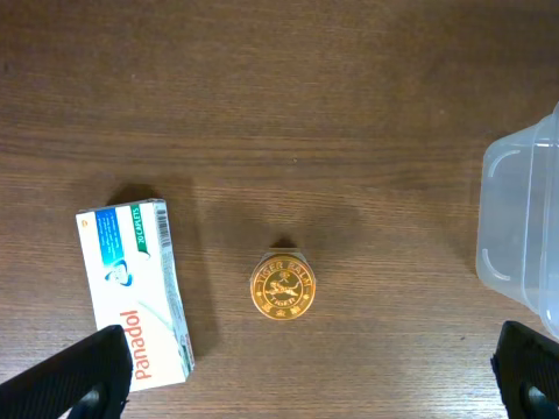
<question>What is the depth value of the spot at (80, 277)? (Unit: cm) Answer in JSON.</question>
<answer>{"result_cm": 28.3}</answer>
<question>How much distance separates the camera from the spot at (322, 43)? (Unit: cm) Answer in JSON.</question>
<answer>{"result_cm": 27.9}</answer>
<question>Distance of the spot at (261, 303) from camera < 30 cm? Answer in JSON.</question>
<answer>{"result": true}</answer>
